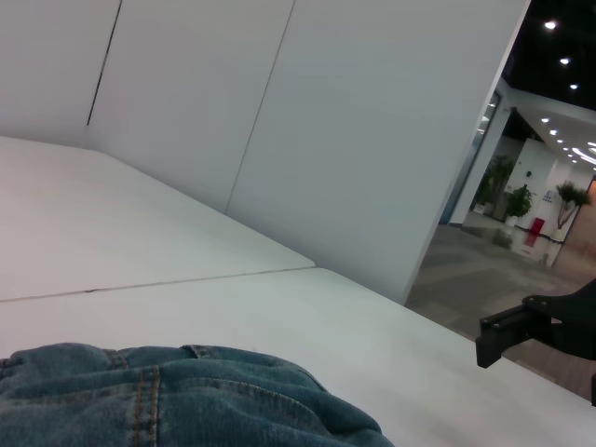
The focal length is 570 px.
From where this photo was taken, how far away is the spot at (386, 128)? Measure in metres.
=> around 0.960 m
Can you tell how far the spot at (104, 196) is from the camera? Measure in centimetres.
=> around 89.9 cm
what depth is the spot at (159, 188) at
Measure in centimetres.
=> around 109.5 cm
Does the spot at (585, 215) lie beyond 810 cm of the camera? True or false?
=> false
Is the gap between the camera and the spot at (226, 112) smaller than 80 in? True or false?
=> true
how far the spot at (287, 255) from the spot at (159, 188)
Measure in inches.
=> around 12.8 in
